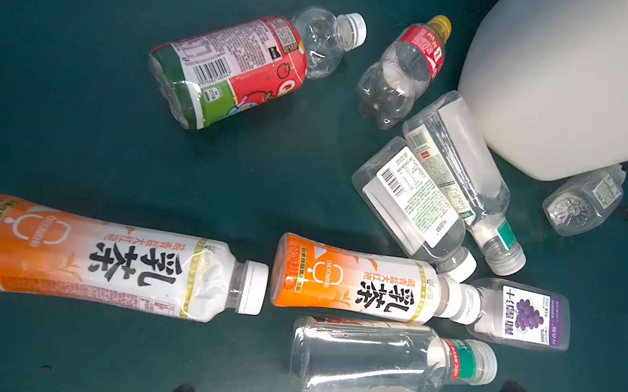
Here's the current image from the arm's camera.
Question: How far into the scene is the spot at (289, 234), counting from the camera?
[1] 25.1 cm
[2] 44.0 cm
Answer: [1]

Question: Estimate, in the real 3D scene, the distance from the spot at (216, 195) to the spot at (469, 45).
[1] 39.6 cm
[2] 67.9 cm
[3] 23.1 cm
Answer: [1]

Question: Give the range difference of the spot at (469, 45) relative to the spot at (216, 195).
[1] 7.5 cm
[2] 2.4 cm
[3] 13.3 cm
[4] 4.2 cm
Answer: [3]

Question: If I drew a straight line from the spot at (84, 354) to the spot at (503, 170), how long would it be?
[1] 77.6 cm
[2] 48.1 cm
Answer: [2]

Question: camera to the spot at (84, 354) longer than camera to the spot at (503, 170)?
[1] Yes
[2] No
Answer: [2]

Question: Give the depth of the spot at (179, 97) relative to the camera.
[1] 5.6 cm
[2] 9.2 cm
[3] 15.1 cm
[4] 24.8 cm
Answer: [4]

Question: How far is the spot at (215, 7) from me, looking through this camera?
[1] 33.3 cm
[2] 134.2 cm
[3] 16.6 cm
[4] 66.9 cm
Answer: [1]

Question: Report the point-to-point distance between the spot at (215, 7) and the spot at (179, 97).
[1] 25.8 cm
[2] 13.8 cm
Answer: [2]

